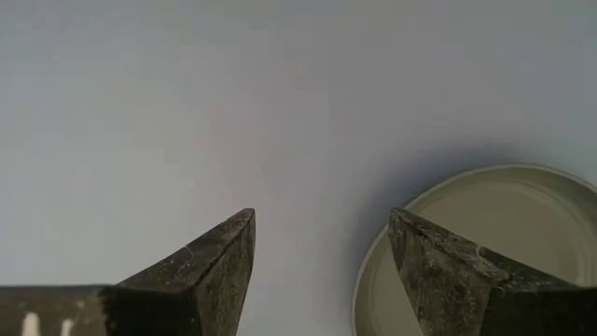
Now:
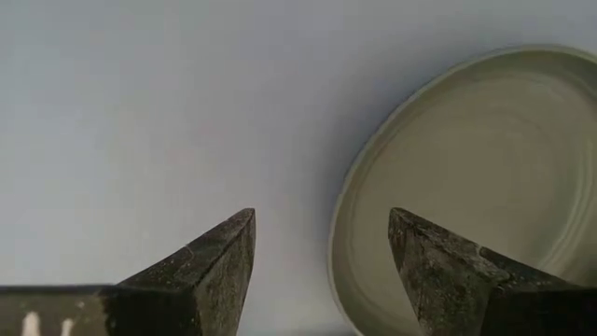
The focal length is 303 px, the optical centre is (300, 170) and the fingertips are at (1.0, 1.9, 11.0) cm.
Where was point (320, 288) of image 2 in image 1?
[343, 331]
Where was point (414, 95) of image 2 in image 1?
[430, 190]
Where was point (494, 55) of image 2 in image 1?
[495, 168]
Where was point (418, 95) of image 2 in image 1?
[433, 190]
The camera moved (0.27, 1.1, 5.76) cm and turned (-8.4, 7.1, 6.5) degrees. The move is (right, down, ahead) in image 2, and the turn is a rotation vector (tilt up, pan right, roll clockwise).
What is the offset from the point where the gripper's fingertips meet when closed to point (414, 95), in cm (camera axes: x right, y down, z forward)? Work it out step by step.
Match in image 1: (430, 190)
Lens distortion: small
With the camera's turn undone = (430, 190) rotated by (8.4, -7.1, -6.5) degrees = (387, 133)
Disparity in y = 133 - 95 = 38 px
Pixels from centre = 133 - 170 = -37 px
Depth = (focal length * move down - pixels from centre * move ahead) / disparity = (303 * 1.1 - (-37) * 5.76) / 38 = (333.3 - (-213.12)) / 38 = 546.42 / 38 = 14.4 cm
Right of the camera = (x - centre x) * depth / focal length = (414 - 300) * 14.4 / 303 = 5.4 cm
Down from the camera = (y - centre y) * depth / focal length = (95 - 170) * 14.4 / 303 = -3.6 cm
Offset = (right, down, depth) - fingertips = (5.4, -3.6, 14.4) - (1.0, 1.9, 11.0) = (4.4, -5.5, 3.4) cm
Is that point where the fingertips would close? no
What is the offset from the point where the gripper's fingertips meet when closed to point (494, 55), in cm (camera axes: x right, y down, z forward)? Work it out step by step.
Match in image 1: (495, 168)
Lens distortion: small
With the camera's turn undone = (495, 168) rotated by (8.4, -7.1, -6.5) degrees = (444, 106)
Disparity in y = 106 - 55 = 51 px
Pixels from centre = 106 - 170 = -64 px
Depth = (focal length * move down - pixels from centre * move ahead) / disparity = (303 * 1.1 - (-64) * 5.76) / 51 = (333.3 - (-368.64)) / 51 = 701.94 / 51 = 13.8 cm
Right of the camera ~ 9.0 cm
Down from the camera ~ -5.3 cm
Offset = (right, down, depth) - fingertips = (9.0, -5.3, 13.8) - (1.0, 1.9, 11.0) = (8.0, -7.2, 2.8) cm
Is that point where the fingertips would close? no
